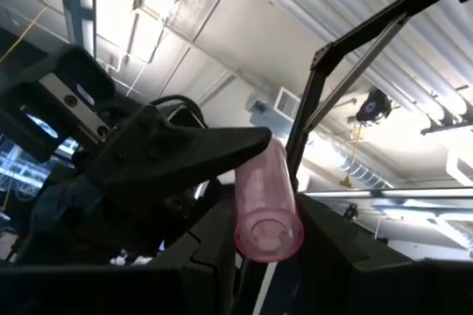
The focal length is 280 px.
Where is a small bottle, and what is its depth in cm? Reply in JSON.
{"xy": [269, 231], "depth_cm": 9.0}
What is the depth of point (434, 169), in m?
3.14
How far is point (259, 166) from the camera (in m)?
0.11
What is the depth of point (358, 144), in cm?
327.3
